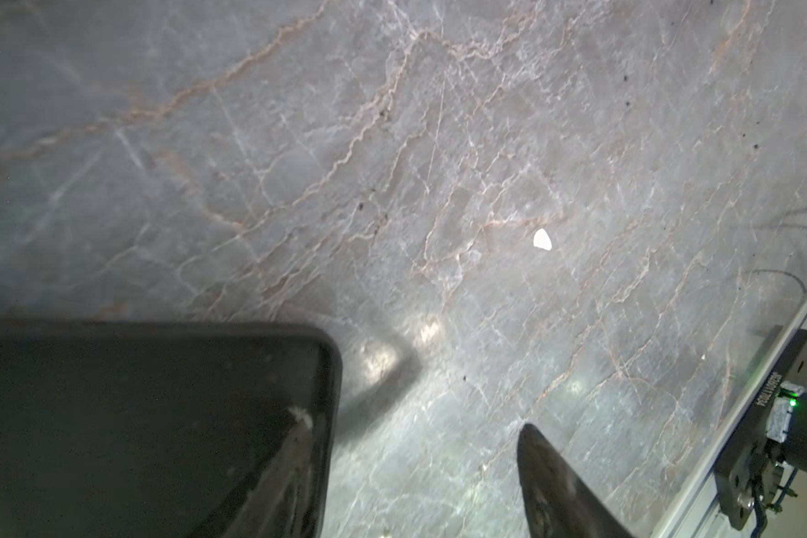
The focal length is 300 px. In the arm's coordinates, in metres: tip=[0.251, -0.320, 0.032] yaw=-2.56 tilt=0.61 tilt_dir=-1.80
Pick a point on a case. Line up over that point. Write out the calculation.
Case: pixel (148, 418)
Spot straight below the gripper: (383, 402)
Error right in the picture ≈ -0.068 m
Error up in the picture ≈ 0.011 m (measured parallel to the ground, though from here the point appears below the landing spot)
Picture right, in the arm's axes = (cos(yaw), sin(yaw)) = (cos(-2.56), sin(-2.56)) = (-0.836, -0.549)
Picture up, in the arm's axes = (-sin(yaw), cos(yaw)) = (0.549, -0.836)
Move = error right × picture right + error up × picture up = -0.068 × (-0.836, -0.549) + 0.011 × (0.549, -0.836) = (0.063, 0.028) m
New position = tip + move = (0.251, -0.320) + (0.063, 0.028) = (0.314, -0.292) m
Length of the move = √(0.063² + 0.028²) = 0.069 m
Lined up already (within 0.02 m)? 0.069 ≥ 0.02, so no
